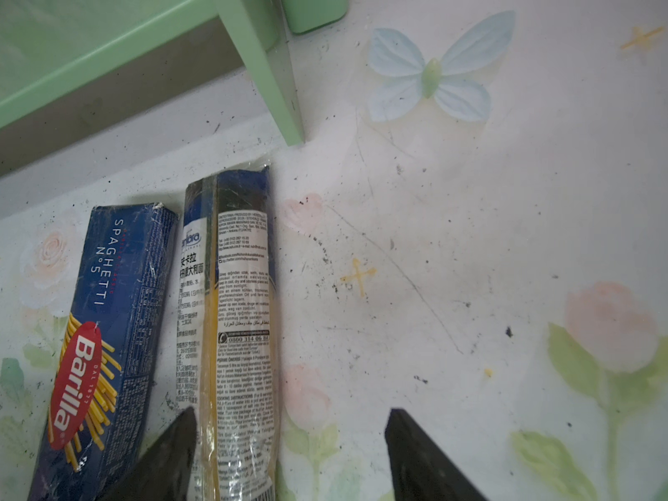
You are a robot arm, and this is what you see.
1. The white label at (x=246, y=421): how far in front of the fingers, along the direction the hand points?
~5.4 cm
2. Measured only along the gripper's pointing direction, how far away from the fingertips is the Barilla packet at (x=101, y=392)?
~8.4 cm
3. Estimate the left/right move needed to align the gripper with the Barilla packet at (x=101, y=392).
left: 14.7 cm
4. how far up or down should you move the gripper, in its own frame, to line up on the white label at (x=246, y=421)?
down: 7.5 cm
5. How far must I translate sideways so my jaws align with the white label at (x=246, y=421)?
left: 3.1 cm
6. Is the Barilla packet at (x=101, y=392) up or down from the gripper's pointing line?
down
